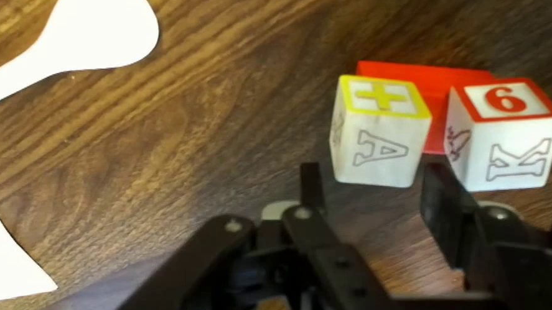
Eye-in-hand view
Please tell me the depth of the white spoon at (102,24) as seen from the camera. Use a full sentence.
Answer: The distance from the camera to the white spoon at (102,24) comes out to 18.8 centimeters.
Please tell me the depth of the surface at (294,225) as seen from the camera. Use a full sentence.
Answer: The distance from the camera to the surface at (294,225) comes out to 12.0 centimeters.
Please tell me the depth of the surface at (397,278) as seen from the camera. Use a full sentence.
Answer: The distance from the camera to the surface at (397,278) comes out to 28.5 centimeters.
